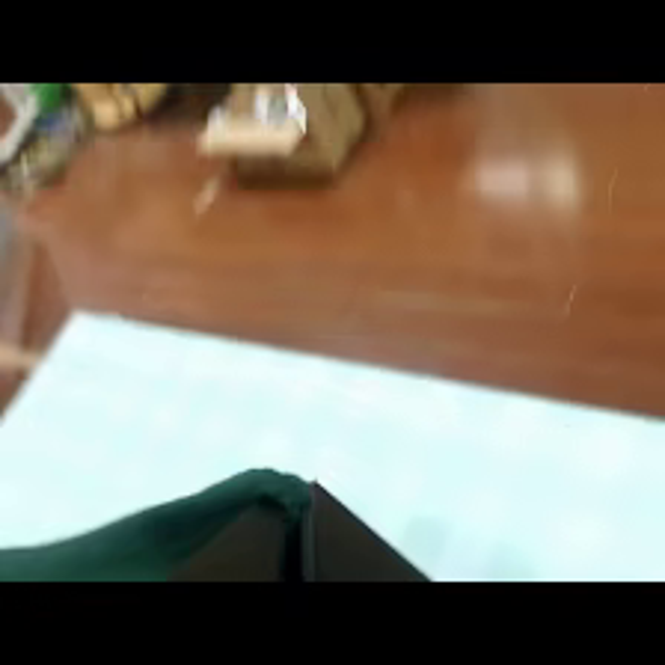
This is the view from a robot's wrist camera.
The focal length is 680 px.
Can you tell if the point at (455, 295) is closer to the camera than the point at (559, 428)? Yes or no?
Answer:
no
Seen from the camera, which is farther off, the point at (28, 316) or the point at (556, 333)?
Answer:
the point at (28, 316)
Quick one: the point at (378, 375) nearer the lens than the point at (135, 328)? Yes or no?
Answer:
yes
